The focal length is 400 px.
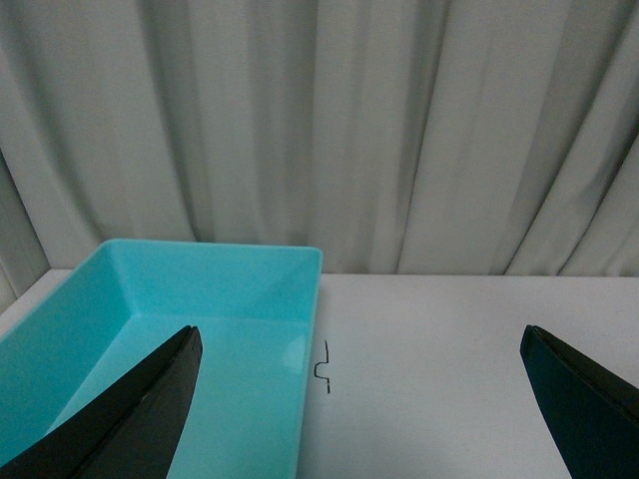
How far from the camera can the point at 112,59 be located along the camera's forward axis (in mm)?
401

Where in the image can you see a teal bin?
[211,261]

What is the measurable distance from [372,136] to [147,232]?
1.037 feet

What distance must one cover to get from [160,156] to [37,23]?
16.9 cm

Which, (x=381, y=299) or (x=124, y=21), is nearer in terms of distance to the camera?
(x=124, y=21)

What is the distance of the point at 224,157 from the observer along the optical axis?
46.4 centimetres

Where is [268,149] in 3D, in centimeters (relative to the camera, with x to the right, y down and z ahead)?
(-6.0, -11.2, 46.5)

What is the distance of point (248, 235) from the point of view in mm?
529

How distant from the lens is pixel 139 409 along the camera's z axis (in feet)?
0.23

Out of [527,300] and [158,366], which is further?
[527,300]

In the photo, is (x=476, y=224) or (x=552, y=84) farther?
(x=476, y=224)

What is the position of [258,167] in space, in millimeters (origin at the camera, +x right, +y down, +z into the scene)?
(-72, -92, 469)

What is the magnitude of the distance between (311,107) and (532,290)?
1.267ft

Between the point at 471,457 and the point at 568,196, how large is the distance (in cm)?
33.5

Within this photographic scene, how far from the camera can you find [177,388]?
8.6 centimetres

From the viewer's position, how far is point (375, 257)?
0.56m

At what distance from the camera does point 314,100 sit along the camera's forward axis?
0.42 metres

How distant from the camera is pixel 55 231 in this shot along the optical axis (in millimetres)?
534
